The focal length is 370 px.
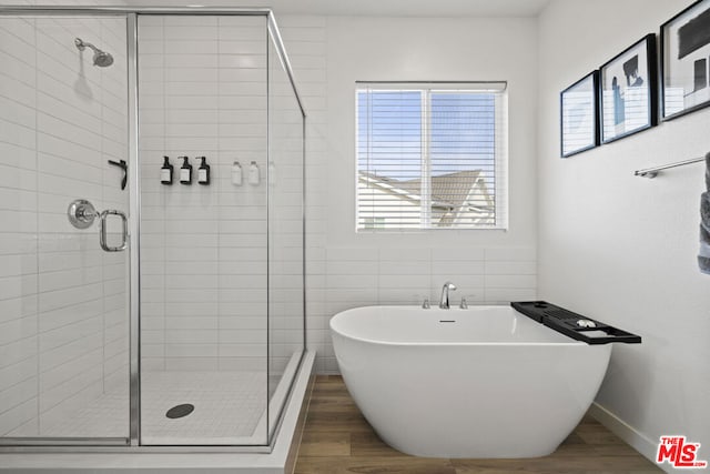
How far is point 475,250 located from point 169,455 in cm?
229

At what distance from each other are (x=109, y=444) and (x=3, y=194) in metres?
1.16

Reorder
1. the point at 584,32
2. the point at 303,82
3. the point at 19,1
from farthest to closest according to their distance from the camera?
the point at 303,82
the point at 584,32
the point at 19,1

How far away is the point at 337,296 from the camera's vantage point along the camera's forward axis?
9.38 feet

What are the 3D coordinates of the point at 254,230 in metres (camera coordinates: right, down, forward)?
(-0.44, -0.03, 1.64)

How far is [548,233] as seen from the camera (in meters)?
2.72

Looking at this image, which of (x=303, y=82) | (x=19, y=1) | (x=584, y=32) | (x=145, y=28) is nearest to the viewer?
(x=145, y=28)

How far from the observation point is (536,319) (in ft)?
7.57

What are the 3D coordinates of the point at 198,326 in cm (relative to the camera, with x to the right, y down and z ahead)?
(-70, 40, 168)

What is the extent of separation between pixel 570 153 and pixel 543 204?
49 cm

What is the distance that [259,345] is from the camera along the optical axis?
1667 millimetres

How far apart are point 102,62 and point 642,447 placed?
3.06 metres

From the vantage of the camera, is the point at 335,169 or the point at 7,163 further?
the point at 335,169

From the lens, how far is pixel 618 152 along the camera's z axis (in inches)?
79.2

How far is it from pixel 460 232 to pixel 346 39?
5.61 feet

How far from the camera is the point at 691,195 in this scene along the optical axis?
62.1 inches

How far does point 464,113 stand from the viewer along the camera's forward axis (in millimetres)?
2928

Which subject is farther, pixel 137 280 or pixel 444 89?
pixel 444 89

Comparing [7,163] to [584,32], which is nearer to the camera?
[7,163]

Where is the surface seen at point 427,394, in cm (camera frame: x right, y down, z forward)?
(33, 72, 172)

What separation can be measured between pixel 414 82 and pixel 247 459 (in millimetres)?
2635

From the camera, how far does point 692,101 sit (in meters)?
1.54

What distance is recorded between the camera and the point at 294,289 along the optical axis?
2.39 metres
